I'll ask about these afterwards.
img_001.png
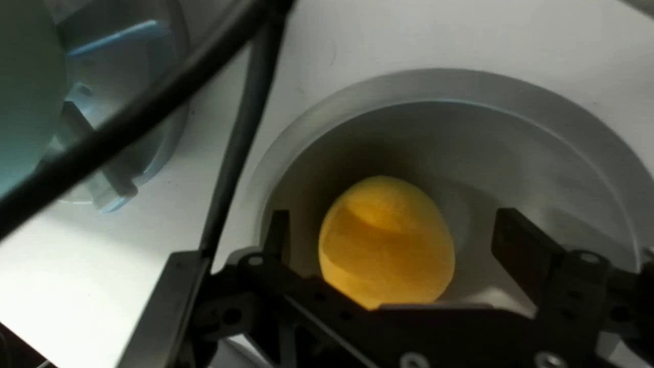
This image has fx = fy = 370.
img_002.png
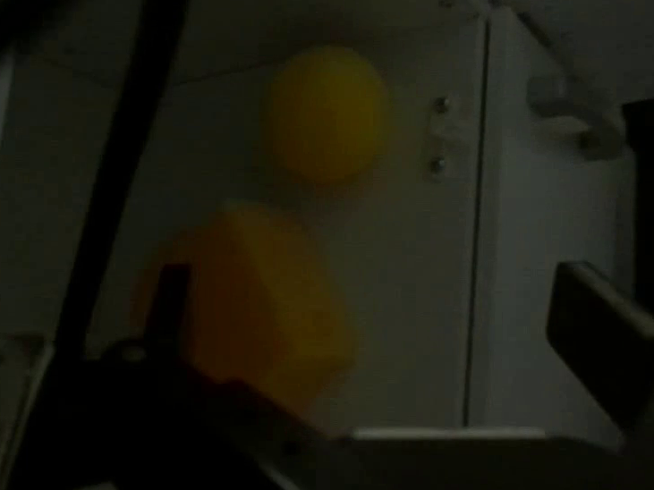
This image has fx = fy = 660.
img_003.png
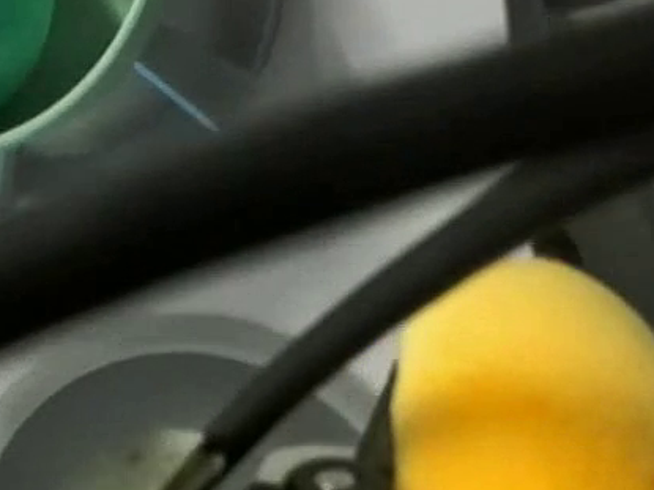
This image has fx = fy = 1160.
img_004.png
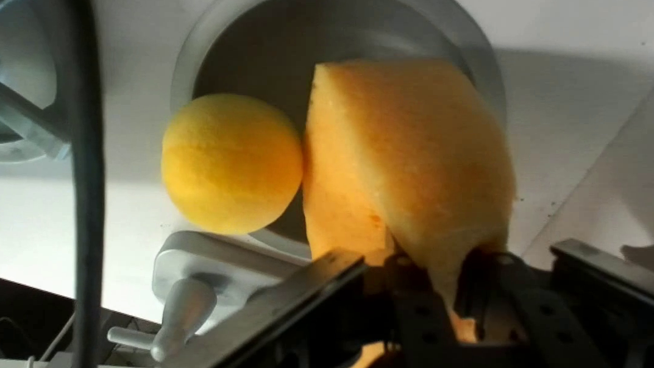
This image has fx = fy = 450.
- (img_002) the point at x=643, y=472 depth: 8.2 cm
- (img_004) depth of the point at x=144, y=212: 27.2 cm
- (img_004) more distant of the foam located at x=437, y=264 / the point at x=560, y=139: the point at x=560, y=139
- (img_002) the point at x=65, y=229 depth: 42.1 cm
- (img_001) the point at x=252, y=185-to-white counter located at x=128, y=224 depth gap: 2.5 cm
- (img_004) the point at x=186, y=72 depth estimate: 21.9 cm
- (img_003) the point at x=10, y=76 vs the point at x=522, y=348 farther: the point at x=10, y=76
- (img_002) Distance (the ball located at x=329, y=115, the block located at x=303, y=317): 10.1 cm
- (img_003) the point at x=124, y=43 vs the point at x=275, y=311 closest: the point at x=124, y=43
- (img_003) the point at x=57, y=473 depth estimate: 35.8 cm
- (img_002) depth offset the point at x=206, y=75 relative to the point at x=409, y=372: 10.0 cm
